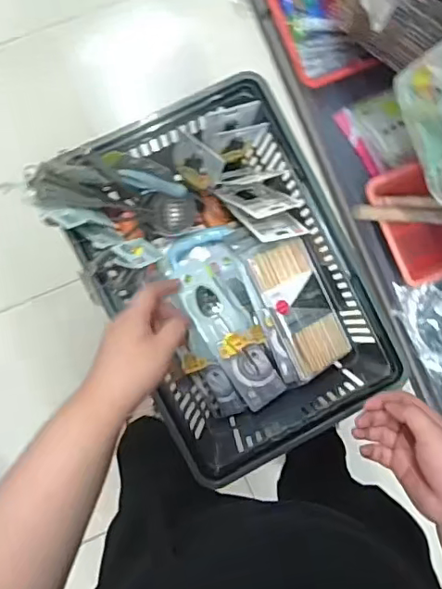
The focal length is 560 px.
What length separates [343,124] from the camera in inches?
50.10

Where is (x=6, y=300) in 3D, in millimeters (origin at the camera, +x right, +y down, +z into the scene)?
(-571, 16, 1598)

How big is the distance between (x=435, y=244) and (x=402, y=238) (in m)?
0.076

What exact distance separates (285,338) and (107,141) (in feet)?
1.194

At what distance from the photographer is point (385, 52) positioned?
107.4cm

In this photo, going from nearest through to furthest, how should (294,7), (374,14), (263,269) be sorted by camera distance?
(263,269)
(374,14)
(294,7)

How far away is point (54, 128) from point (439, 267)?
110.5 centimetres

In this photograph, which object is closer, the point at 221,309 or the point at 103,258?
the point at 103,258

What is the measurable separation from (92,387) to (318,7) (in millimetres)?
1068

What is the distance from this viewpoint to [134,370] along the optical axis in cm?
51.4

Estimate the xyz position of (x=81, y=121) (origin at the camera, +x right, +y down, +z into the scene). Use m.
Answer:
(-0.388, -0.488, 1.639)

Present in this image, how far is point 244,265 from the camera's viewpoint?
84.5 cm

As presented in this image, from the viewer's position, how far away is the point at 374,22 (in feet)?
3.017

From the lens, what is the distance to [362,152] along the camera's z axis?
49.87 inches

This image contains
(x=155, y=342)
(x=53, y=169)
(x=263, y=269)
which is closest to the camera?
(x=155, y=342)

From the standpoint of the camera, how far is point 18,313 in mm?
1606

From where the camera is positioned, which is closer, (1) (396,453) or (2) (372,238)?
(1) (396,453)

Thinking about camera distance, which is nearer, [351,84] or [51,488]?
[51,488]

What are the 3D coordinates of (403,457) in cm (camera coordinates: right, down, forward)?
(18.2, 16.2, 54.4)

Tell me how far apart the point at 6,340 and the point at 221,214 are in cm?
90.6

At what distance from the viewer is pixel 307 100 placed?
1.287 m

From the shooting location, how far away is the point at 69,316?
5.540 ft

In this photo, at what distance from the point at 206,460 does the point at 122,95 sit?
1215 mm
